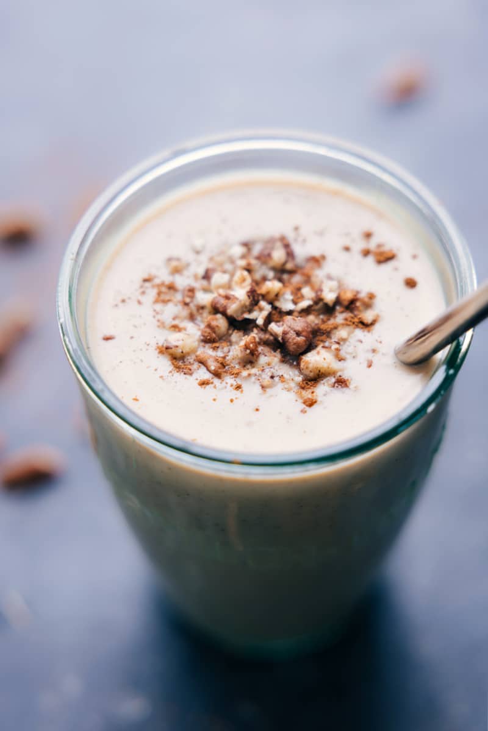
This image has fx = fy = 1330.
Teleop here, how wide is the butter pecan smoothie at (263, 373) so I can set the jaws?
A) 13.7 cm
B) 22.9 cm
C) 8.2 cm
C
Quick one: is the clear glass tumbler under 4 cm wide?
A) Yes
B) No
B
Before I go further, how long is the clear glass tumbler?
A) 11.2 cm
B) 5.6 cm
A
